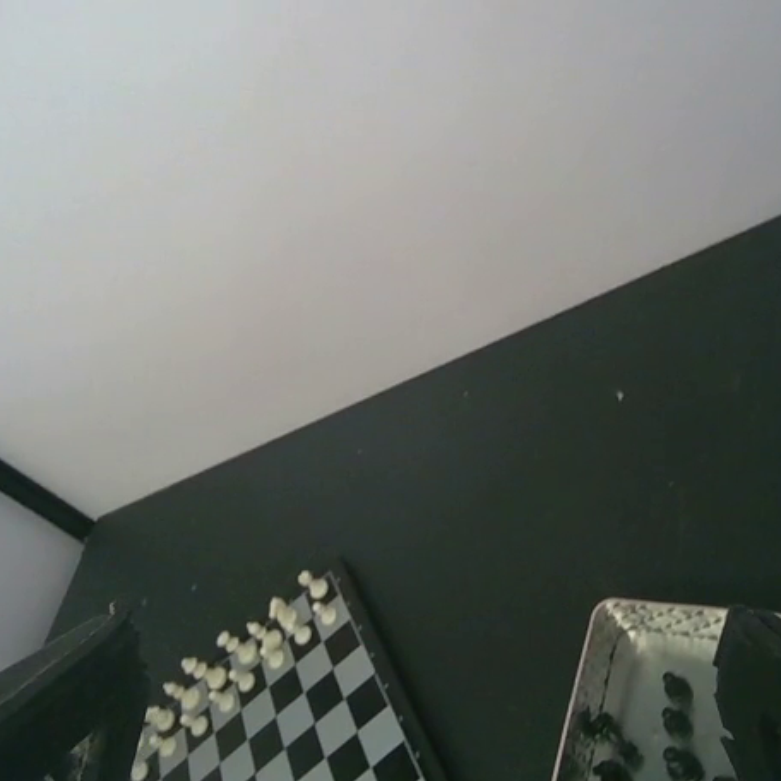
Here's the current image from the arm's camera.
How far must the jaws travel forward to reach the level of the glossy black pawn at (682, 766)? (Unit: centimeters) Number only.
18.9
how much do we translate the arm in the plane normal to the approach direction to target the glossy black pawn at (682, 766)
(Unit: centimeters) Number only. Positive means right and down.
(15.2, 28.2)
